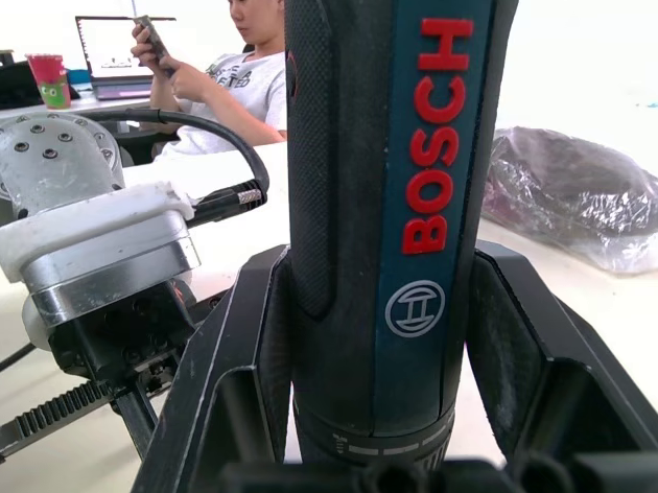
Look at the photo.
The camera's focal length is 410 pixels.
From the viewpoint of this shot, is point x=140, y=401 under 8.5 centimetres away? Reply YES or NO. NO.
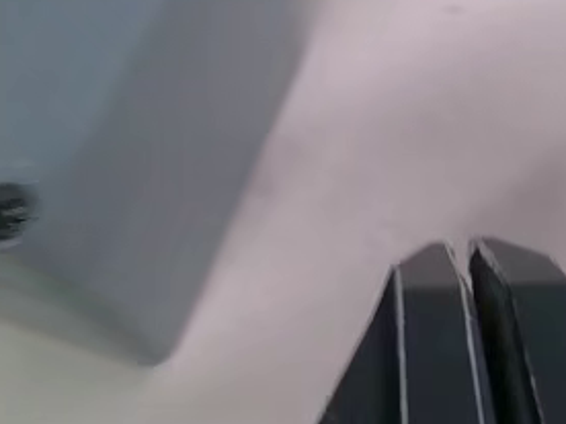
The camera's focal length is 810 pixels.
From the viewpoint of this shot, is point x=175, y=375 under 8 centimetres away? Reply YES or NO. NO.
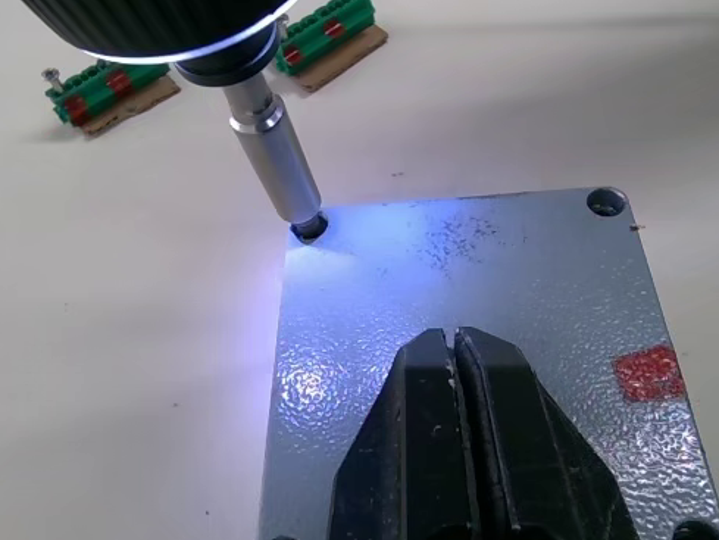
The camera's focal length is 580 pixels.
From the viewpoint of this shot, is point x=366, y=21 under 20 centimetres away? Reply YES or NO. NO.
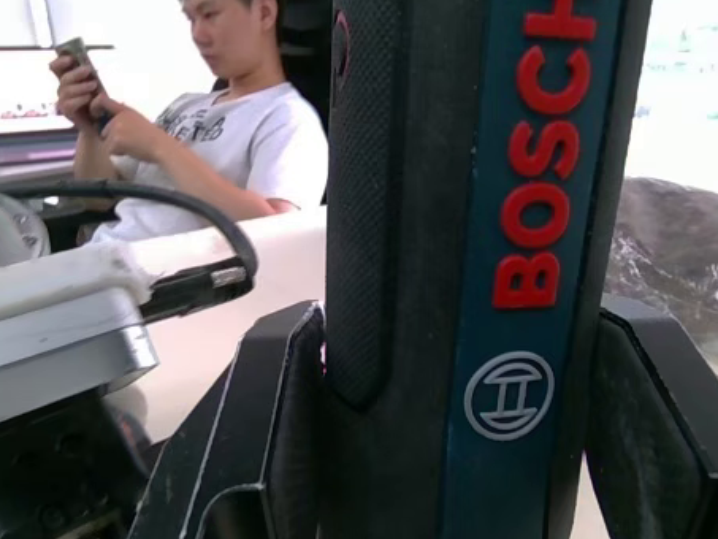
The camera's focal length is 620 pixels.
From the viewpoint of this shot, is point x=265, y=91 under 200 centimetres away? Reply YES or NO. YES.
